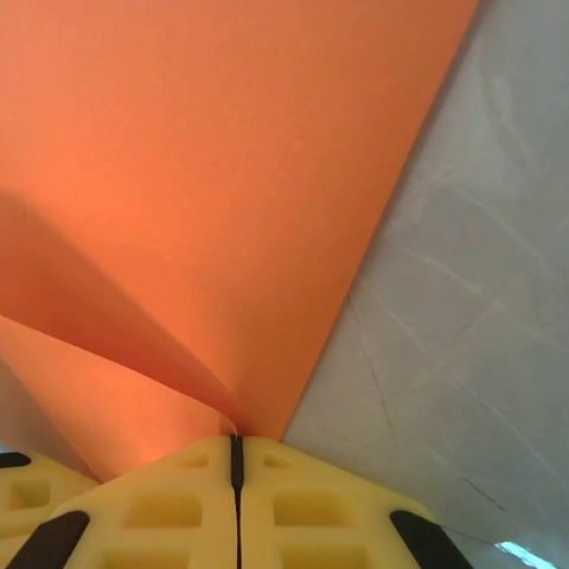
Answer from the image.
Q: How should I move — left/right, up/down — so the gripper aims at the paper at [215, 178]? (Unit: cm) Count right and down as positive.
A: [-0.4, -5.6]
